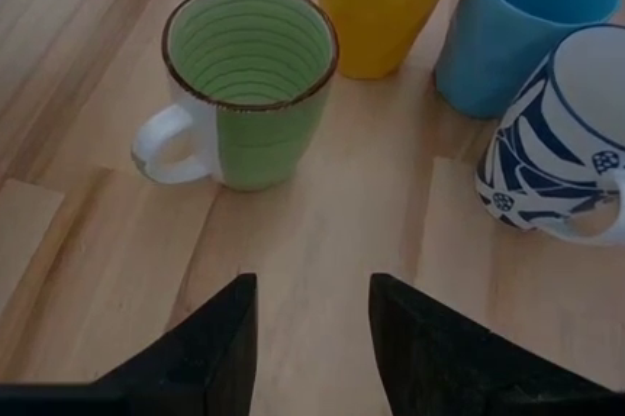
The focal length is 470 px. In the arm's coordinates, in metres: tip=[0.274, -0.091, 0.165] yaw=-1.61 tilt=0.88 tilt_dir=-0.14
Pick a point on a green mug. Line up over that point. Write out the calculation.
Green mug: at (247, 84)
Where the gripper would land: (262, 406)
Gap right in the image ≈ -0.016 m
Gap up in the image ≈ 0.175 m
Image right, in the arm's axes = (cos(yaw), sin(yaw)) = (cos(-1.61), sin(-1.61)) = (-0.039, -0.999)
Image up, in the arm's axes = (-sin(yaw), cos(yaw)) = (0.999, -0.039)
Move = gap right × image right + gap up × image up = -0.016 × (-0.039, -0.999) + 0.175 × (0.999, -0.039) = (0.175, 0.009) m
New position = tip + move = (0.274, -0.091) + (0.175, 0.009) = (0.449, -0.082) m
Distance to move = √(0.175² + 0.009²) = 0.175 m
Already lined up (within 0.02 m)? 0.175 ≥ 0.02, so no
